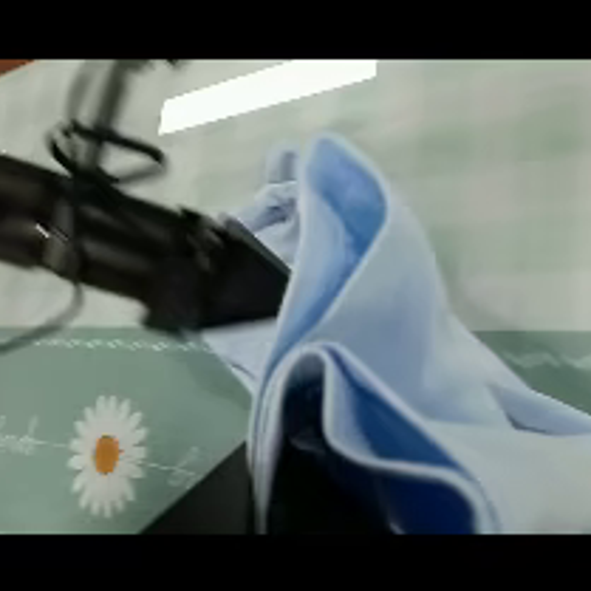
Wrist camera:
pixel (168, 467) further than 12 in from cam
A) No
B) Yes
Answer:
B)
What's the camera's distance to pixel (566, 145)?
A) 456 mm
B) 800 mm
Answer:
A)
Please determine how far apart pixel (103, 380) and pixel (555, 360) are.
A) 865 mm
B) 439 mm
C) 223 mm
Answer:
B)
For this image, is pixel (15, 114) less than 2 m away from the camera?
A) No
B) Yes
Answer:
B)
